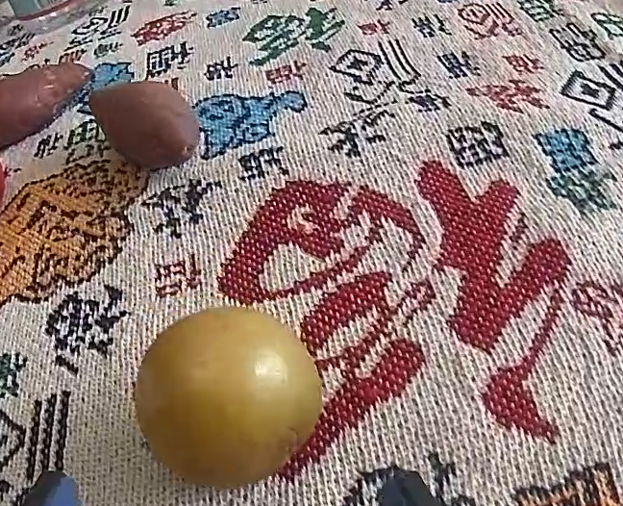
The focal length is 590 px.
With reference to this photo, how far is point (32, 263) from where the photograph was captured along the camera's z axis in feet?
0.781

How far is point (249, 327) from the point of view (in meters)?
0.142

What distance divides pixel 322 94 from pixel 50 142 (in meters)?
0.153

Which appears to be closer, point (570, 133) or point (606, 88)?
point (570, 133)

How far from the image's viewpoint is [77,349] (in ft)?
0.664

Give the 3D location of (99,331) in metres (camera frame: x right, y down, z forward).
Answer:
(-0.078, 0.028, 0.206)

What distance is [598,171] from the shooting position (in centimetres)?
21.3

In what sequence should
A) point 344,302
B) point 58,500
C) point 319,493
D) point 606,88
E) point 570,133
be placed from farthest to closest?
point 606,88, point 570,133, point 344,302, point 319,493, point 58,500

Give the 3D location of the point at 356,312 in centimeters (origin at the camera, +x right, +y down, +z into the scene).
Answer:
(1.5, 1.9, 19.2)

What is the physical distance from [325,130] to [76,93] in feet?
0.560

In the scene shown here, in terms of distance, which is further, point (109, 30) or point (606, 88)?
point (109, 30)

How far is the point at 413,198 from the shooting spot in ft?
0.727

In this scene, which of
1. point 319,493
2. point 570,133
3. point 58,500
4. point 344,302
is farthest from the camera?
point 570,133

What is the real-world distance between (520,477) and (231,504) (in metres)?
0.081

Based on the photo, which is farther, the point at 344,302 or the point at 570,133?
the point at 570,133

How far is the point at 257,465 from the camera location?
14.1 centimetres

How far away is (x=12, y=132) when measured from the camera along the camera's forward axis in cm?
30.8

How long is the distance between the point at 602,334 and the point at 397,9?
23.7 centimetres

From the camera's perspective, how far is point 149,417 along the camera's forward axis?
13.9 centimetres

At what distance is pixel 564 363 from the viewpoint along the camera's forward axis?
16.5cm

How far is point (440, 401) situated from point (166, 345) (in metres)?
0.079

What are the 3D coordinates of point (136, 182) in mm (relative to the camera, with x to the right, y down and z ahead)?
(-80, -34, 265)

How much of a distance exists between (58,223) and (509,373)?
202mm
